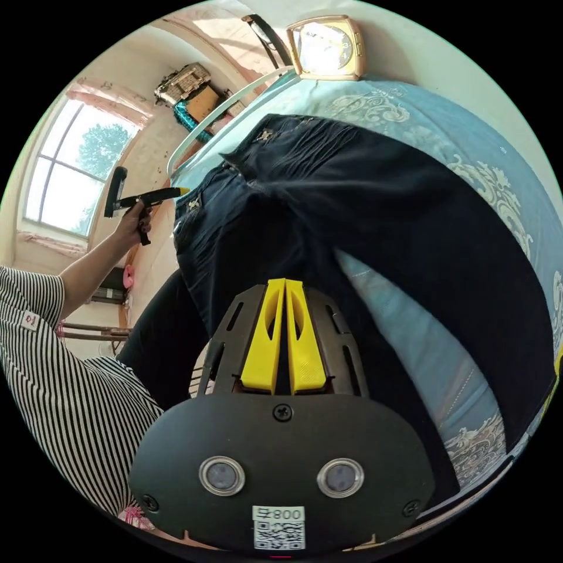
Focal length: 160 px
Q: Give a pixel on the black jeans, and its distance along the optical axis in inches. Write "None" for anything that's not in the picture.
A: (375, 211), 8.1 in
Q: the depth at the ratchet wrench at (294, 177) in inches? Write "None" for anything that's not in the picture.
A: None
